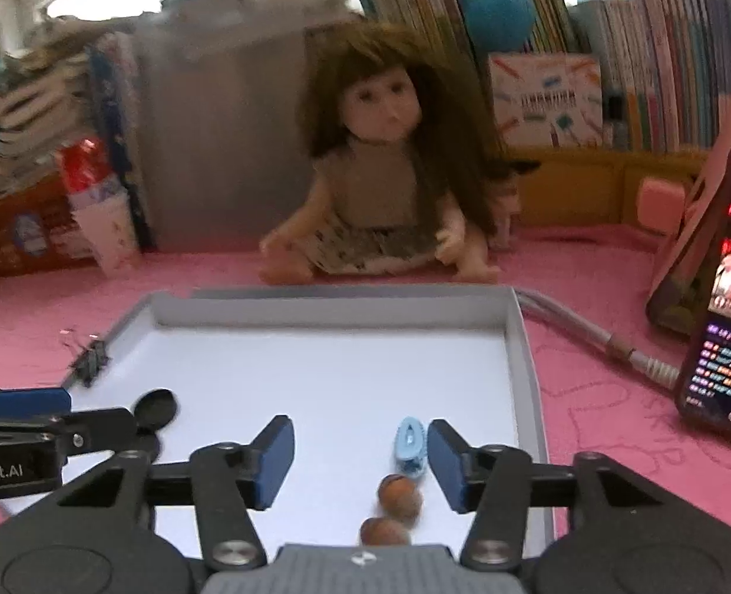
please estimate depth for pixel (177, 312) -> 356 mm.
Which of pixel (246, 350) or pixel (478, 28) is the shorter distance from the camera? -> Pixel (246, 350).
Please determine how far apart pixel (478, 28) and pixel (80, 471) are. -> 511 mm.
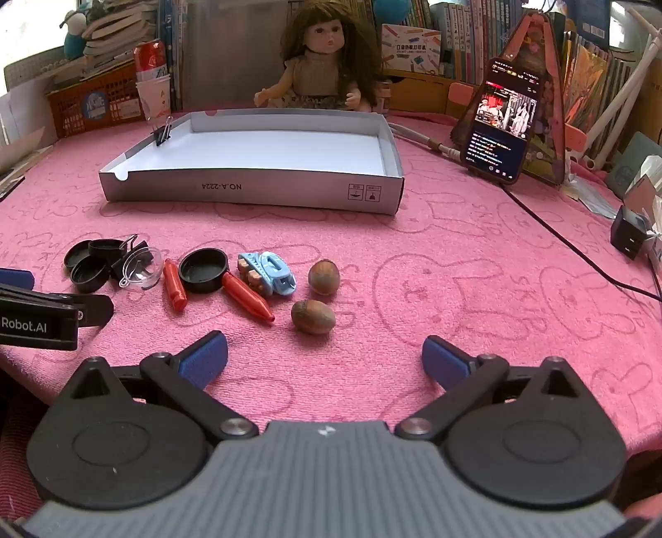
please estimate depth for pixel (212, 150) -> 368 mm.
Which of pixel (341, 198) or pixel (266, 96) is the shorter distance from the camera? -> Pixel (341, 198).
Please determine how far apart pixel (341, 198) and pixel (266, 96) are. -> 340 mm.
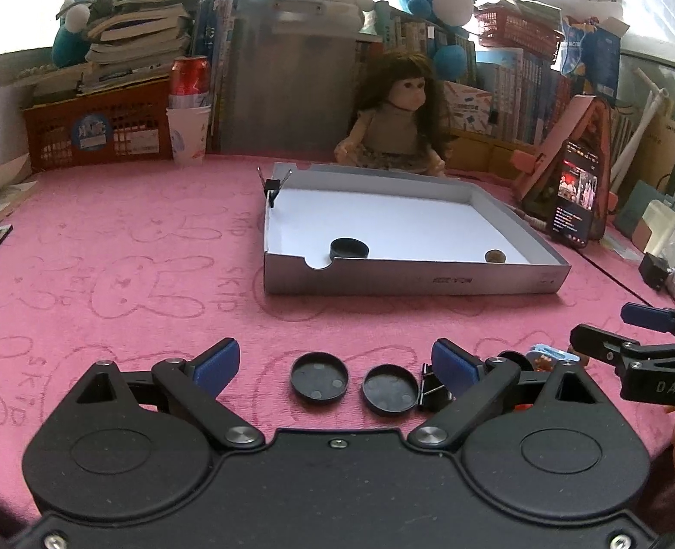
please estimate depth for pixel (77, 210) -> 313 mm.
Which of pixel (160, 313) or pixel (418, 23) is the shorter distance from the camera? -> Pixel (160, 313).
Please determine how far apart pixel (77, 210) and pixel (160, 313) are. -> 263 mm.
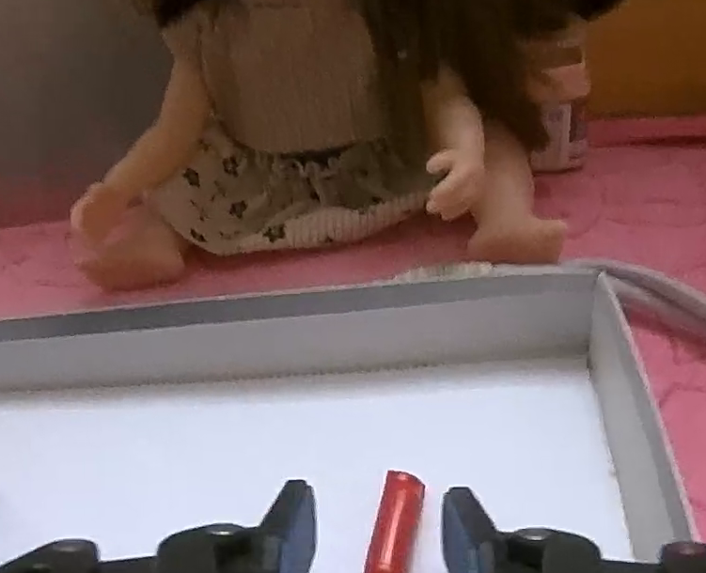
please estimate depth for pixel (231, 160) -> 333 mm.
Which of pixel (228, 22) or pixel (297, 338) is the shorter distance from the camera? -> Pixel (297, 338).
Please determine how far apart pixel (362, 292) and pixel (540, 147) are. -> 129 mm.
